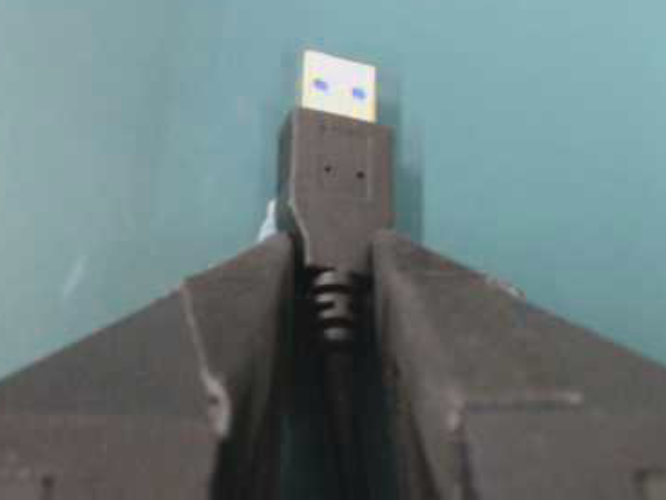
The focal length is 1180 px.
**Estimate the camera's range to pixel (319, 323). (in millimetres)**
161 millimetres.

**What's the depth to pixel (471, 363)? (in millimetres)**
It's roughly 94 millimetres from the lens.

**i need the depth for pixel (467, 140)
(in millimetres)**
167 millimetres or so.

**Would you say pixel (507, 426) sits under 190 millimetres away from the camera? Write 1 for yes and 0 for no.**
1

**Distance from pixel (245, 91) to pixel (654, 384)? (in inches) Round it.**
Roughly 4 inches in a straight line.

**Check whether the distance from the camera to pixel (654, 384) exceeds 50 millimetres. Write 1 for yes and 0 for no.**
1

